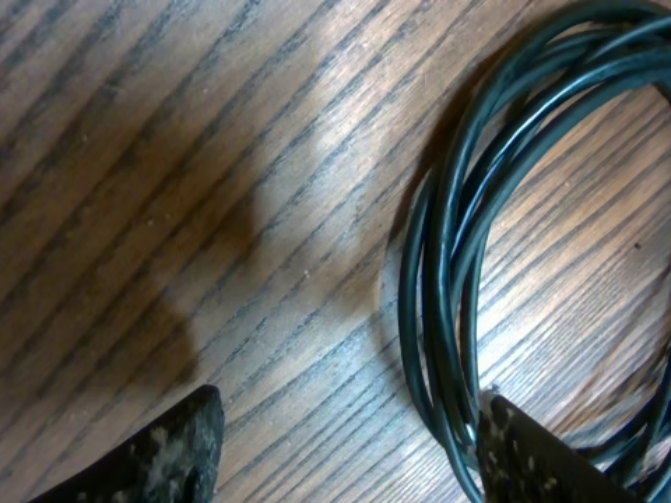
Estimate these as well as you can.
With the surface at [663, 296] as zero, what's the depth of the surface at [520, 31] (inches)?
Approximately -1.8 inches.

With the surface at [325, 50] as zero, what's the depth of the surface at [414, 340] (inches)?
Approximately 1.0 inches.

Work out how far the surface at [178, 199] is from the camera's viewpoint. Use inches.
Approximately 3.6 inches.

